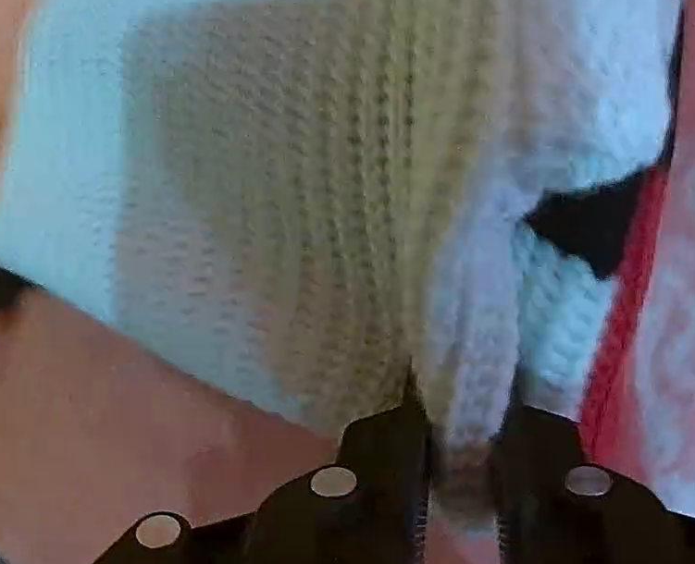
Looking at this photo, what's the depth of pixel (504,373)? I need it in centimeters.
Roughly 9 centimeters from the viewpoint.
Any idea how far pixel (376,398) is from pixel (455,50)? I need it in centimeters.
The distance is about 7 centimeters.
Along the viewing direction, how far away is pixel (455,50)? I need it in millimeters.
I'd say 82 millimeters.
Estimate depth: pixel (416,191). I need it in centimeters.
9 centimeters or so.
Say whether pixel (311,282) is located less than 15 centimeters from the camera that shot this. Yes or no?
Yes.
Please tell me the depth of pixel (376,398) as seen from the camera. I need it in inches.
Approximately 4 inches.
